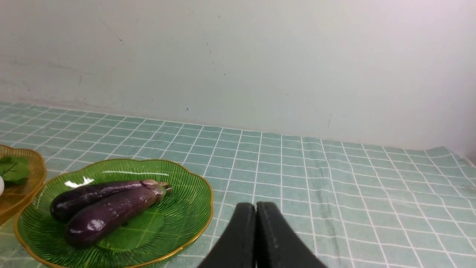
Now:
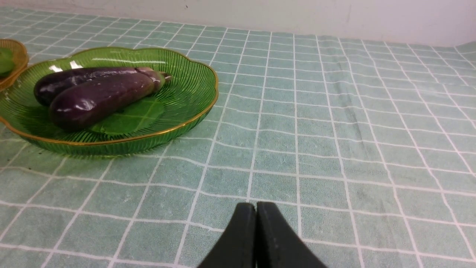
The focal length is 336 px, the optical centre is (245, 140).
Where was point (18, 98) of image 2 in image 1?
[34, 213]
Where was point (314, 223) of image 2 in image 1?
out of view
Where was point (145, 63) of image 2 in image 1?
[149, 175]
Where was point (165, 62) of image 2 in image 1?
[166, 174]
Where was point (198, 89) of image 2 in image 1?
[196, 199]
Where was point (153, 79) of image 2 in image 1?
[155, 193]
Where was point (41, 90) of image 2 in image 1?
[56, 207]
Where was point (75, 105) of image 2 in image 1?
[87, 226]
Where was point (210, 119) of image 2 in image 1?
[205, 233]
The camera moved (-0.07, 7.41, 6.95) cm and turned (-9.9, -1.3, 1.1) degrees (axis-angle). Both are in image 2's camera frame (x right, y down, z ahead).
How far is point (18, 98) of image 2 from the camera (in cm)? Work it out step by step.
In image 1: (34, 213)
Lens distortion: small
Corrected for the turn = (34, 213) rotated by (9.9, 1.3, -1.1) degrees = (50, 157)
Shift in y = 157 − 98 = 59 px
Pixels from centre = 157 − 140 = 17 px
Depth = (focal length × move down − pixels from centre × move ahead) / shift = (336 × 7.41 − 17 × 6.95) / 59 = (2489.76 − 118.15) / 59 = 2371.61 / 59 = 40.2 cm
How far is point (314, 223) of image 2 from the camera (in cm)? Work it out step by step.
In image 1: out of view, so can't triangulate
Depth by eye ≈ 30.0 cm
